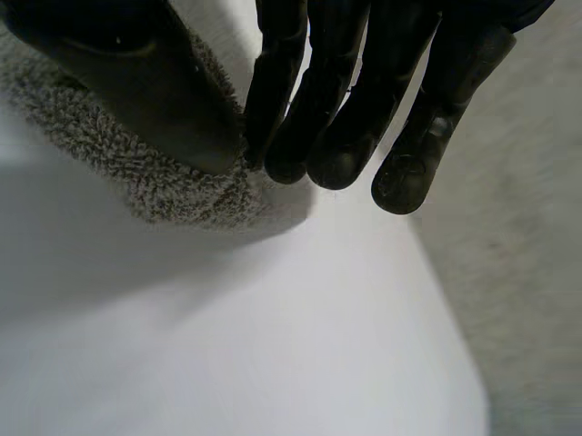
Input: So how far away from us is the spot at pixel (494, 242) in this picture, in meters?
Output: 0.57
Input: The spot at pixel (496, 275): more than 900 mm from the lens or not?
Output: no
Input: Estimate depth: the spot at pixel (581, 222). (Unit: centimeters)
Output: 50
